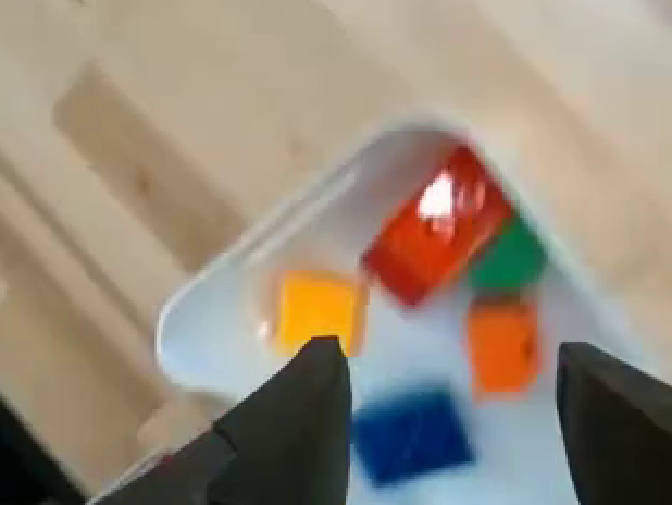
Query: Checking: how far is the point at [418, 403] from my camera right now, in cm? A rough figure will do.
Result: Roughly 29 cm.
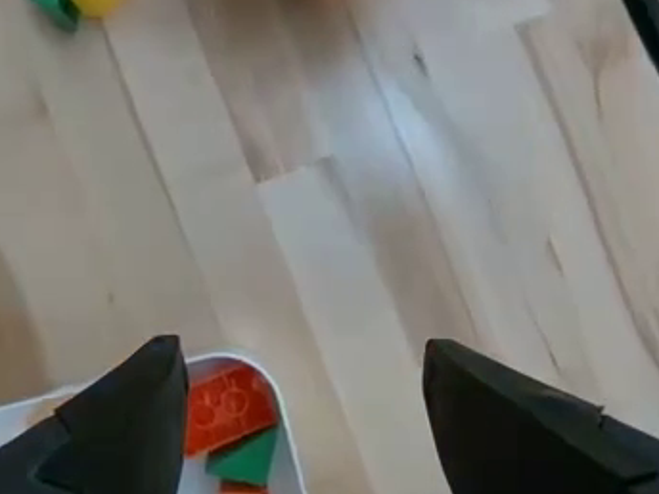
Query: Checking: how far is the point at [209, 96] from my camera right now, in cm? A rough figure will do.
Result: Roughly 32 cm.
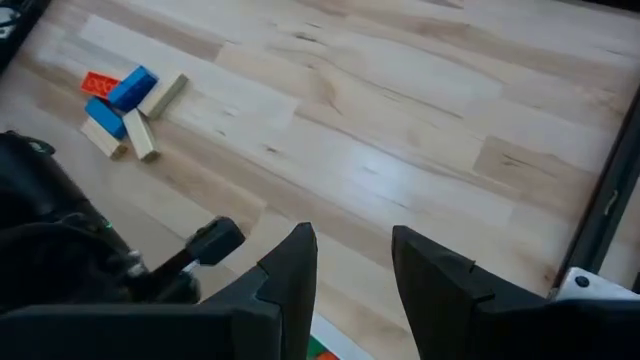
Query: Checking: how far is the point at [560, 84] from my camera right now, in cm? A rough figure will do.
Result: Roughly 34 cm.
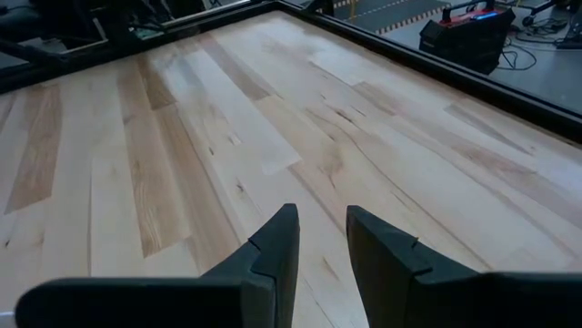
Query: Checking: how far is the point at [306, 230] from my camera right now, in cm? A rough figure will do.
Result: Roughly 26 cm.
